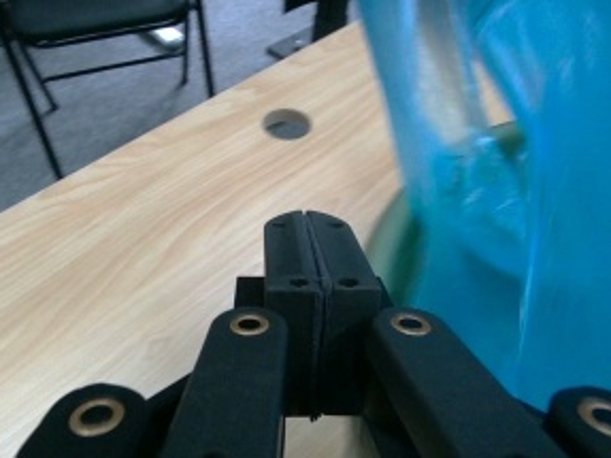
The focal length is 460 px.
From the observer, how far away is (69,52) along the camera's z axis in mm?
1528

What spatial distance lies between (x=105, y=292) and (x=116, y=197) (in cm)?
9.7

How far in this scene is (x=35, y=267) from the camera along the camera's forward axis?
34.1cm

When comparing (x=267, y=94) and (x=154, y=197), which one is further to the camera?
(x=267, y=94)

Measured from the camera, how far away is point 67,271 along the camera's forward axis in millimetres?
342

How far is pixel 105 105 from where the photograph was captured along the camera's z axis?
4.536ft

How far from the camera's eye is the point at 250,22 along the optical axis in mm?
1755

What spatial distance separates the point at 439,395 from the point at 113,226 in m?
0.361

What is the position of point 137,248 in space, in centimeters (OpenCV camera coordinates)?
(-13.7, 1.6, 36.2)

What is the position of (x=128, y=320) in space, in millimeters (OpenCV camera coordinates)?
(-129, 67, 323)

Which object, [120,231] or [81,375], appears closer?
[81,375]

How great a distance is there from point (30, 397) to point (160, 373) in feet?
0.279

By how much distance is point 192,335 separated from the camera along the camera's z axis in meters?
0.321

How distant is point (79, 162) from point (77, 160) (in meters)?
0.011

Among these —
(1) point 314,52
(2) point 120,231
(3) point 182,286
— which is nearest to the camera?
(3) point 182,286

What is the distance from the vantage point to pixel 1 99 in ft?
4.509

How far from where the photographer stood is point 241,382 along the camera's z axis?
0.199 feet

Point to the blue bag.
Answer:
(575, 162)
